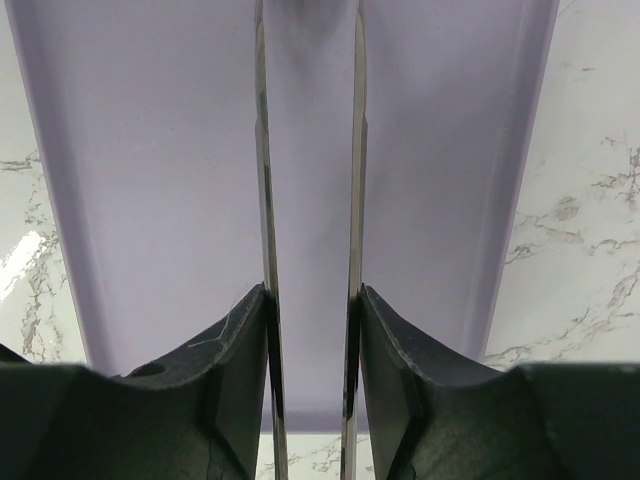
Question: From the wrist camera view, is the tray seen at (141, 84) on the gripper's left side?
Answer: yes

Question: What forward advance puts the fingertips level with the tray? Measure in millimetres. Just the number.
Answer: 86

